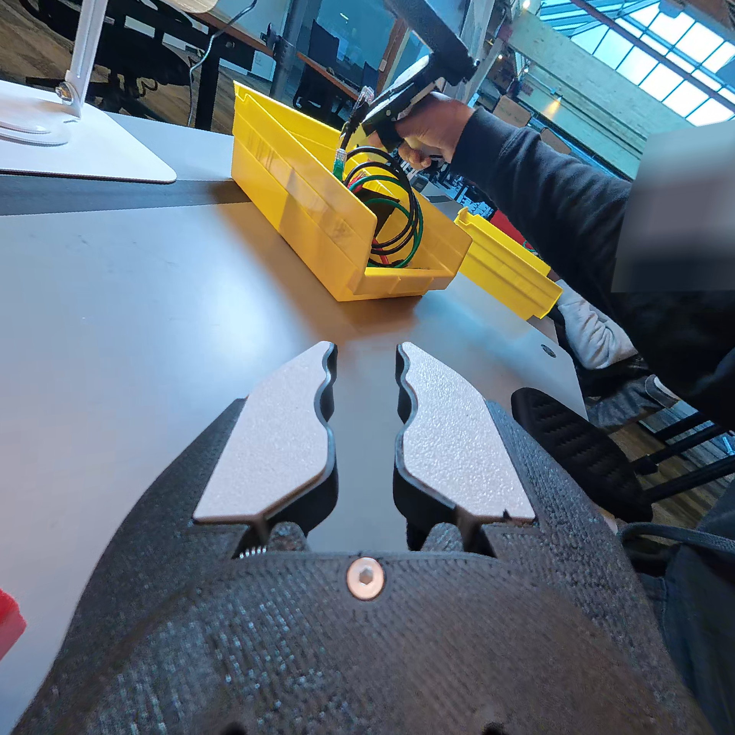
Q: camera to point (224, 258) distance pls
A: Roughly 29.9 centimetres from the viewpoint.
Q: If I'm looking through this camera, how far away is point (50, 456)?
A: It's about 14.1 centimetres away.
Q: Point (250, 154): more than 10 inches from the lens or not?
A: yes
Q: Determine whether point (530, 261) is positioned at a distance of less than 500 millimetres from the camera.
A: no
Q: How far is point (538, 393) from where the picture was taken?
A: I'd estimate 39.8 centimetres.
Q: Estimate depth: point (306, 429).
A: 8.3 centimetres.
